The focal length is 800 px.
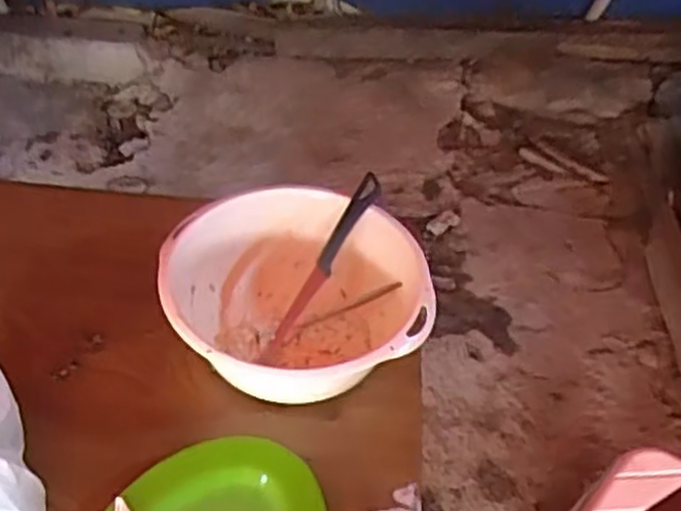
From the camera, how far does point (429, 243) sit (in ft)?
6.89

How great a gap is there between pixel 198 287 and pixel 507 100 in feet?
6.11

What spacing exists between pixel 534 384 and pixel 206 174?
1033 mm

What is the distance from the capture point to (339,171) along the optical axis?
2.40 meters

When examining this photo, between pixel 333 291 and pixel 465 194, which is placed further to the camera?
pixel 465 194

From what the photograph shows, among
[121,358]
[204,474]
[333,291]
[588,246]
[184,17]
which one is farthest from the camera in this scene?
[184,17]

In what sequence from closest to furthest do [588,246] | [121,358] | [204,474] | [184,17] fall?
[204,474] → [121,358] → [588,246] → [184,17]

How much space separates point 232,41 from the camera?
2.52 metres

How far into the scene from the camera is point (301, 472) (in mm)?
692

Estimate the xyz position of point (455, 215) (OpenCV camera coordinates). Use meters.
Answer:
(0.307, -0.107, 2.171)

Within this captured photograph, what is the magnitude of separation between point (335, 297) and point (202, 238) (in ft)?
0.53

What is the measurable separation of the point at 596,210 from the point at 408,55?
77.5 centimetres

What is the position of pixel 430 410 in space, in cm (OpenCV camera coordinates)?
(18.9, 32.5, 167.9)

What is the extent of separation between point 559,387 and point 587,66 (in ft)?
3.78

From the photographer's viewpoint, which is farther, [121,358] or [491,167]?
[491,167]

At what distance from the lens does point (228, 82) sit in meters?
2.44

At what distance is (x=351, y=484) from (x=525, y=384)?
1.12 metres

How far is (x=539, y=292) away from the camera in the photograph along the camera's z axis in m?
1.97

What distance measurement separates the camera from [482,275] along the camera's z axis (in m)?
1.99

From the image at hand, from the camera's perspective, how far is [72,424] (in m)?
0.71

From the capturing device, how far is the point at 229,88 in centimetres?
243.0

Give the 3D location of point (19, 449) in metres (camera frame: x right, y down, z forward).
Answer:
(-0.267, 0.161, 0.649)
